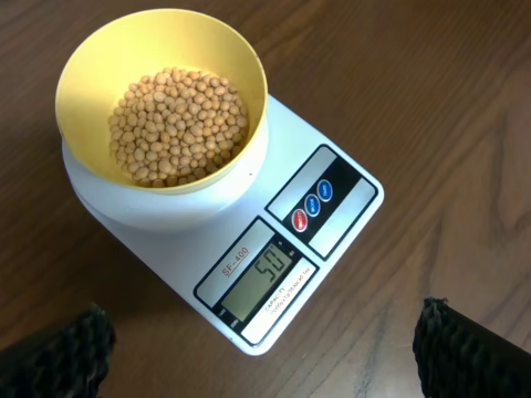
Tell me how to nudge the arm so it's aiming right at the pale yellow bowl near (93,72).
=> Shift 10.8 cm left and 4.6 cm up.
What forward distance along the tool axis separates the fingertips from the white scale near (303,138)?
=> I'd say 18.9 cm.
Left or right of the claw is the white scale near (303,138)?
=> Should be right.
Question for the scene: gripper goes 40 cm ahead in its facing direction — is the pale yellow bowl near (93,72) still beyond it?
=> nope
